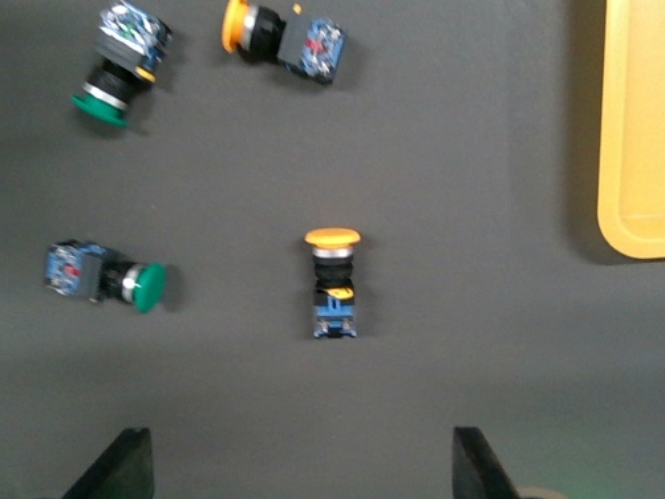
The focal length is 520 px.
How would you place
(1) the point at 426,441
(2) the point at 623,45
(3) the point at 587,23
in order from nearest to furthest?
1. (2) the point at 623,45
2. (3) the point at 587,23
3. (1) the point at 426,441

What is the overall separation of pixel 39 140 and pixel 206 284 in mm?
163

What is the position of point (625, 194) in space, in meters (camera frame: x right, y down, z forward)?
(0.216, -0.040, 0.379)

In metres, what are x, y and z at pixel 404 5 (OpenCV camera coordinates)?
(0.049, -0.168, 0.358)

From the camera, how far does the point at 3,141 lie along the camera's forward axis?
14.88 inches

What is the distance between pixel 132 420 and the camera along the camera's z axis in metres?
0.423

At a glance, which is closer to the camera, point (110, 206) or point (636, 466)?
point (110, 206)

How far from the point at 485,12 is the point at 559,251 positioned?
0.181 metres

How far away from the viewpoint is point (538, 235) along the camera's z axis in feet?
1.275

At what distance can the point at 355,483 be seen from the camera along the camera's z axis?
0.434 metres

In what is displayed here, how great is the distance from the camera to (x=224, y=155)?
1.244ft

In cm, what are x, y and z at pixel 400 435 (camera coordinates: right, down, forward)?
(5.6, 15.6, 42.4)

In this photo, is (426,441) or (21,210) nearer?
(21,210)

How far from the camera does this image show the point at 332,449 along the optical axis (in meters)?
0.427

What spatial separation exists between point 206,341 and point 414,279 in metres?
0.172

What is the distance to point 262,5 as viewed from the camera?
1.118 feet

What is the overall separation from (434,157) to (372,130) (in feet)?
0.163

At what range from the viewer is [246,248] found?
0.393 metres

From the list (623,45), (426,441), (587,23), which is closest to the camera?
(623,45)

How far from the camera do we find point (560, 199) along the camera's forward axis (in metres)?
0.383

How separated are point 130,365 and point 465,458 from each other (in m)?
0.346

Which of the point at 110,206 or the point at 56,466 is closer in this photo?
the point at 110,206

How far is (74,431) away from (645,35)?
53.3 cm
